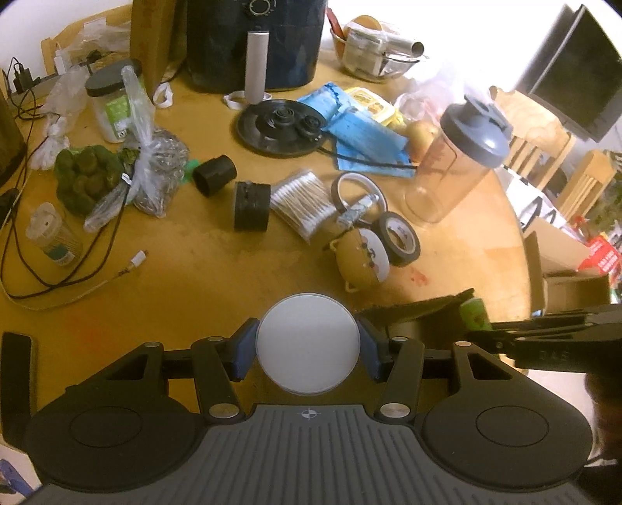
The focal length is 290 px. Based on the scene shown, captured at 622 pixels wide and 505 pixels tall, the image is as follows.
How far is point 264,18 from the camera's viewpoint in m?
0.336

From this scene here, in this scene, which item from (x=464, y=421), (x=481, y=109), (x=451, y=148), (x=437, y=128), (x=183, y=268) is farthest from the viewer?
(x=437, y=128)

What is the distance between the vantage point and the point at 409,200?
0.384m

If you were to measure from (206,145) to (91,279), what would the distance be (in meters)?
0.259

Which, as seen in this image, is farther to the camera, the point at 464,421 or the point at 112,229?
the point at 112,229

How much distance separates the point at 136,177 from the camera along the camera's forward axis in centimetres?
31.8

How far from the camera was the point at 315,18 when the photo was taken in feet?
1.223

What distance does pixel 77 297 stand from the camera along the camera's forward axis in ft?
0.873

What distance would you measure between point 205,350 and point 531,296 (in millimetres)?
530

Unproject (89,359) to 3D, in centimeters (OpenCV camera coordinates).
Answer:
(-24.9, 11.4, 24.4)

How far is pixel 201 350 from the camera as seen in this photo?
9.0 cm

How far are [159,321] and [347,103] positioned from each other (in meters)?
0.430

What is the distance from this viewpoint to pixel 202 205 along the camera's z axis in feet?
1.165

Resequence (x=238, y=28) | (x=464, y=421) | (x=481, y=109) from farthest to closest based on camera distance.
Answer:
1. (x=238, y=28)
2. (x=481, y=109)
3. (x=464, y=421)

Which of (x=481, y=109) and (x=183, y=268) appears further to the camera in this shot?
(x=183, y=268)

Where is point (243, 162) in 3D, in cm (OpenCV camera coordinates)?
(-9.5, -14.1, 39.9)

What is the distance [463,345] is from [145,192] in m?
0.367

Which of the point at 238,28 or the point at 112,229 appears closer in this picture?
the point at 112,229

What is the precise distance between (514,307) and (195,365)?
0.470 meters

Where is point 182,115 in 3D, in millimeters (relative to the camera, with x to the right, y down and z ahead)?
(-223, -254, 431)

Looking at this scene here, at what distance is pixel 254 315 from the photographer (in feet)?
1.004

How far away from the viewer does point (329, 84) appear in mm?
483

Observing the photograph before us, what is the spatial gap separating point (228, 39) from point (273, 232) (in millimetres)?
343
